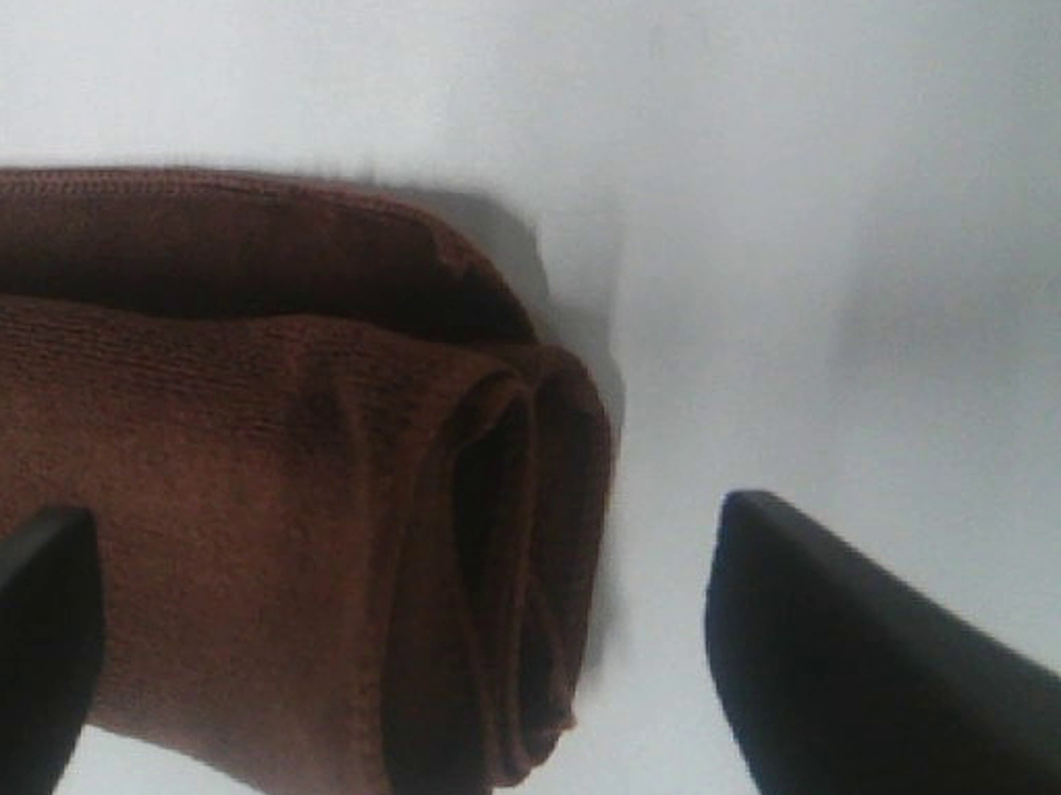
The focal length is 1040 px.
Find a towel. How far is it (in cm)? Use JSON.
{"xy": [329, 447], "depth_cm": 15.0}
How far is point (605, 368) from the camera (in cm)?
17.9
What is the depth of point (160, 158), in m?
0.205
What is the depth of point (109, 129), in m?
0.209
